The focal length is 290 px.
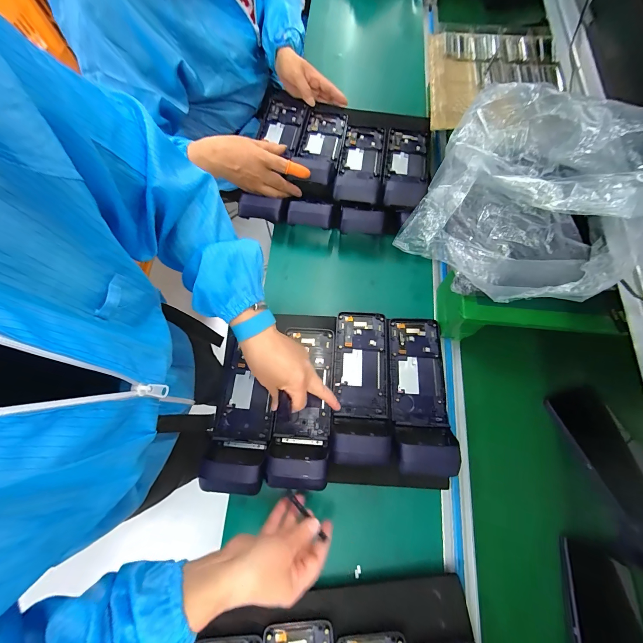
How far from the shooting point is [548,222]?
1.094ft

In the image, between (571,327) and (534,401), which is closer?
(571,327)

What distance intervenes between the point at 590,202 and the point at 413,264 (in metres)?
0.284

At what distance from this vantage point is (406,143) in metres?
0.584

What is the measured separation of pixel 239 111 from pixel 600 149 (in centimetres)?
72.0

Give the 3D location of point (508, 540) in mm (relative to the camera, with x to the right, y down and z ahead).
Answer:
(289, 339, 451)

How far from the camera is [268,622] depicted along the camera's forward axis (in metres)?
0.347

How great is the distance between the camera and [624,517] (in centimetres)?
38.3

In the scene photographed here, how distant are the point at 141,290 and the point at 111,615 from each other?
0.879 feet

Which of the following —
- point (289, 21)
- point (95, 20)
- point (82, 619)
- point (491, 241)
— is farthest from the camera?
point (289, 21)

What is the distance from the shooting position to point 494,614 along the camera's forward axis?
1.380 ft

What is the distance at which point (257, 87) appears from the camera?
671mm

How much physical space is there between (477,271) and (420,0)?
882 mm

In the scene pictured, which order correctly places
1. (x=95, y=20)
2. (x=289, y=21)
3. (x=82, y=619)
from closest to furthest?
(x=82, y=619) → (x=95, y=20) → (x=289, y=21)

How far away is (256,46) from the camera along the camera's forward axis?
632 mm

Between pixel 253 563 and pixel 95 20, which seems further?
pixel 95 20

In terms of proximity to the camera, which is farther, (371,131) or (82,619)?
(371,131)

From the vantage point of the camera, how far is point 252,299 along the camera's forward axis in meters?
0.343

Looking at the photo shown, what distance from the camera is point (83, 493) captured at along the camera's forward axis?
202 millimetres

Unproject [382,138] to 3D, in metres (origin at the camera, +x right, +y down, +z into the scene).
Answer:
(0.123, -0.368, 0.587)

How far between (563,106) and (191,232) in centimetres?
38.1

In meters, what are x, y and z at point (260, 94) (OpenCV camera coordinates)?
(-0.147, -0.543, 0.698)

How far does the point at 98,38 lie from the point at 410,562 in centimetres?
88.1
